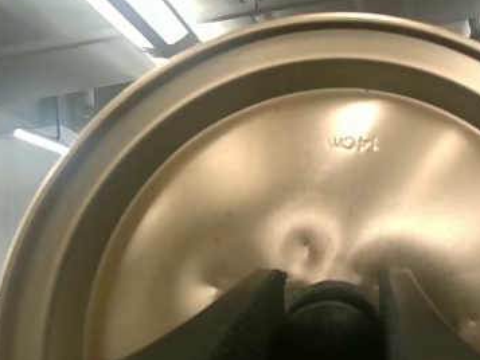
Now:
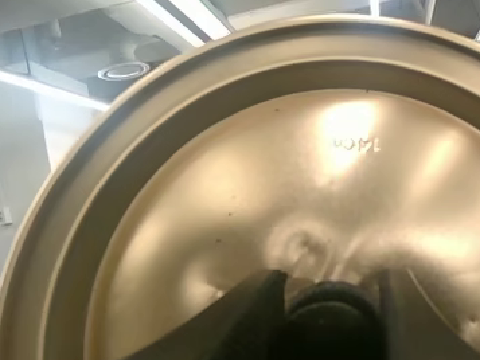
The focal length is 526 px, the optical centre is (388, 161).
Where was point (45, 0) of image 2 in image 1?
[84, 71]
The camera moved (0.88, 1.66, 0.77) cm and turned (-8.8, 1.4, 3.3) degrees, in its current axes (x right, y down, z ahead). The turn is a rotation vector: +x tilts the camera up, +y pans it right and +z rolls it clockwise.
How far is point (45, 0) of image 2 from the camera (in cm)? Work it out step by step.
Same point in image 1: (84, 71)
Lens distortion: too large to triangulate
Estimated depth: about 250.9 cm
